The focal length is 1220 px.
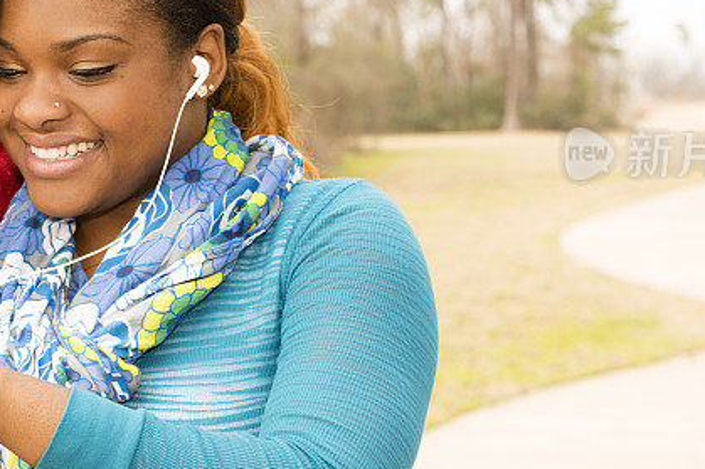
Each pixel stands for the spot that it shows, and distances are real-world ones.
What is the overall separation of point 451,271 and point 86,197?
11.2m

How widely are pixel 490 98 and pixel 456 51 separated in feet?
13.7

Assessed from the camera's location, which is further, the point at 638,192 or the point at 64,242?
the point at 638,192

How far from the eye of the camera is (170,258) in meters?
1.79

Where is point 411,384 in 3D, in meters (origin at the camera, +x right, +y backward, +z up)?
(0.08, -1.66, -0.20)

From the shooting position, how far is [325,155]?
20.4 metres

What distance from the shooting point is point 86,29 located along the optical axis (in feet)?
5.78

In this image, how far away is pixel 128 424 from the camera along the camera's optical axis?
4.67 ft

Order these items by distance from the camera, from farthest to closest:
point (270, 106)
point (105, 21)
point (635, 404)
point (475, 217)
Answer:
1. point (475, 217)
2. point (635, 404)
3. point (270, 106)
4. point (105, 21)

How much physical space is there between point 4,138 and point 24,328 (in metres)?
0.31

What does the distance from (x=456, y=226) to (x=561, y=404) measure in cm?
919

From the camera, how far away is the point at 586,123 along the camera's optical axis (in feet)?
134

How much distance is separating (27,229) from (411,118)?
3847 cm

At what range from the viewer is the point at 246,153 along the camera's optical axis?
196 cm

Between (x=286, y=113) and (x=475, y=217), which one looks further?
(x=475, y=217)

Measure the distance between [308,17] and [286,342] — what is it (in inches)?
927

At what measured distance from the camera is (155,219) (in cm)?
186

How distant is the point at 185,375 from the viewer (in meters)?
1.77

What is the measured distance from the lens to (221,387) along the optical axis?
5.73ft

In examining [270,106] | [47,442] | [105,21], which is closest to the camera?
[47,442]

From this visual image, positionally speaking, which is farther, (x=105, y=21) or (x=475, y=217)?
(x=475, y=217)

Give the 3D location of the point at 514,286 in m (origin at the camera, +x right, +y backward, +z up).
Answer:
(1.54, -11.87, -0.49)

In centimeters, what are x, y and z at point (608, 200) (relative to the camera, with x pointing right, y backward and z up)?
(400, -1952, 54)
